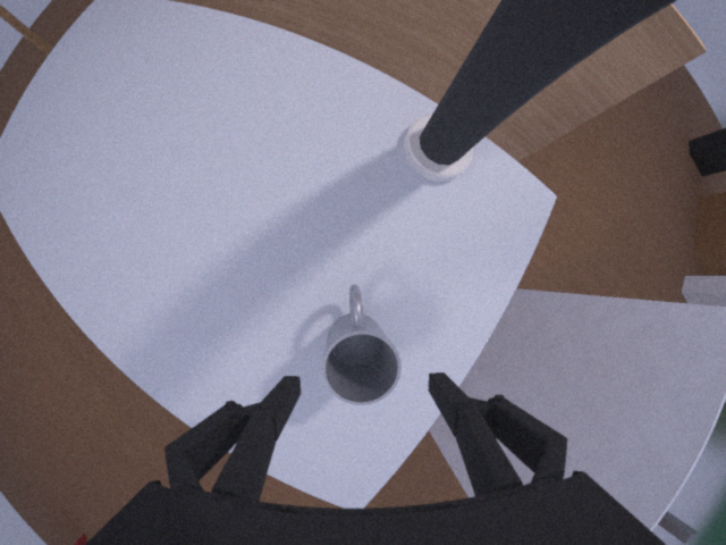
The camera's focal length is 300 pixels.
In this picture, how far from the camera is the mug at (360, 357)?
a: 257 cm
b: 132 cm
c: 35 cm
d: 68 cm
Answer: c: 35 cm
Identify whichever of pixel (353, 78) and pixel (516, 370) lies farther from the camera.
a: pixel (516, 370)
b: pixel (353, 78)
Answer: a: pixel (516, 370)
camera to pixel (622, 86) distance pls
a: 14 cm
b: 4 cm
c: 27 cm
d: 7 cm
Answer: c: 27 cm
